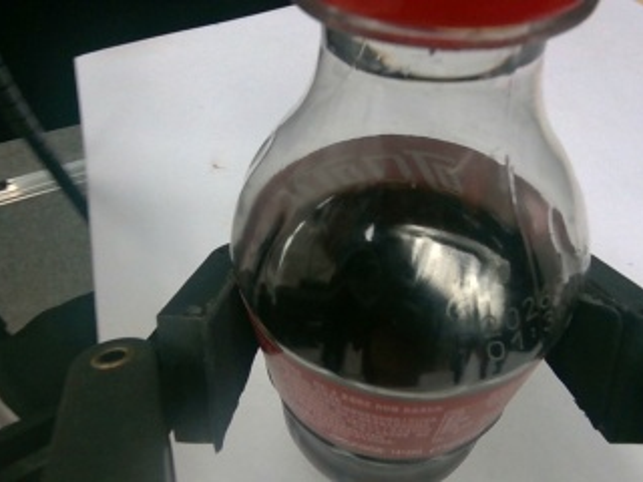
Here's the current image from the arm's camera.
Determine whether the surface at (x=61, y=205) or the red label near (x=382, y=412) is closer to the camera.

I'd say the red label near (x=382, y=412).

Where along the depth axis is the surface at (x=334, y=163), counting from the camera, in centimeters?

The camera is 6.5 cm from the surface at (x=334, y=163).

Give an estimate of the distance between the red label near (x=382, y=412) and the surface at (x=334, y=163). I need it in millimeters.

Roughly 41 mm in a straight line.

